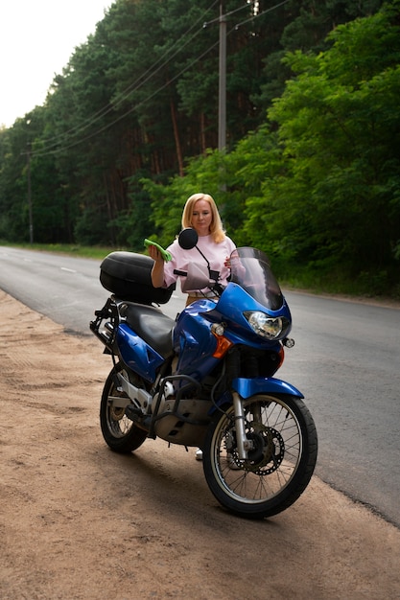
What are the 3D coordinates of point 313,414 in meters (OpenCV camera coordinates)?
(0.99, 1.00, 6.20)

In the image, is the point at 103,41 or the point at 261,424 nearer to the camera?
the point at 261,424

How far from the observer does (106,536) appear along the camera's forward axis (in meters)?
3.53

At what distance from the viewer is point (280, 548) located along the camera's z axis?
350 centimetres

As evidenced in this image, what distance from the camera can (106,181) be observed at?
66125 millimetres

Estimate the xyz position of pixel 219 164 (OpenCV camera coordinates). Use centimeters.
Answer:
(68, -481, 2519)

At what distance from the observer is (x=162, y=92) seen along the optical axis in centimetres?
4769

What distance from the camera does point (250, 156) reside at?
22672 mm

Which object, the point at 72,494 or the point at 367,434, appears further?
the point at 367,434

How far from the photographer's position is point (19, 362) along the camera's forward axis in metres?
8.11

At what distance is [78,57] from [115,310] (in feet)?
203

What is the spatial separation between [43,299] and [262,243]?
846 cm

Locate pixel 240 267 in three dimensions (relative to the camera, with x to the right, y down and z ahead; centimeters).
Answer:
(23, -18, 403)

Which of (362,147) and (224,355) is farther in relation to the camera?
(362,147)

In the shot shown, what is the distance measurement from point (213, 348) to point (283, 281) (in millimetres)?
18384

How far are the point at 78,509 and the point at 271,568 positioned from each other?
117 centimetres

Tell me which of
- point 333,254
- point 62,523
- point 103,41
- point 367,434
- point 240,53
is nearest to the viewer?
point 62,523

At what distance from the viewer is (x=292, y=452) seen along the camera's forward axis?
12.7ft

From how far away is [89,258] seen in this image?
1537 inches

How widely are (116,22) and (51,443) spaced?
52626 millimetres

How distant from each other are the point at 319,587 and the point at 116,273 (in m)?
2.68

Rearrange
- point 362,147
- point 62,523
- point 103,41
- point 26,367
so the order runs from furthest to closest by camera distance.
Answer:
point 103,41, point 362,147, point 26,367, point 62,523

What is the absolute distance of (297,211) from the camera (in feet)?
61.0
